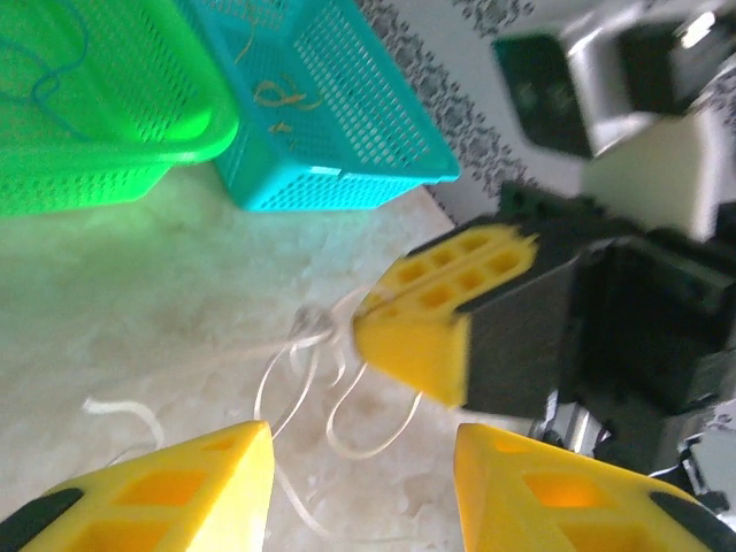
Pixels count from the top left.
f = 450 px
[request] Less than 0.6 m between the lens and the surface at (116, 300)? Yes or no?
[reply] yes
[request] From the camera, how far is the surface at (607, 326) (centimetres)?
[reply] roughly 14.5 cm
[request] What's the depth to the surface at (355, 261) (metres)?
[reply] roughly 0.469 m
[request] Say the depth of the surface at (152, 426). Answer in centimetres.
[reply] roughly 27.1 cm
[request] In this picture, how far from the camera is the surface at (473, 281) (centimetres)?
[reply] roughly 13.8 cm
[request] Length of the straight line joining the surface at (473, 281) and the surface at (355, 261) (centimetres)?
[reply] roughly 33.4 cm
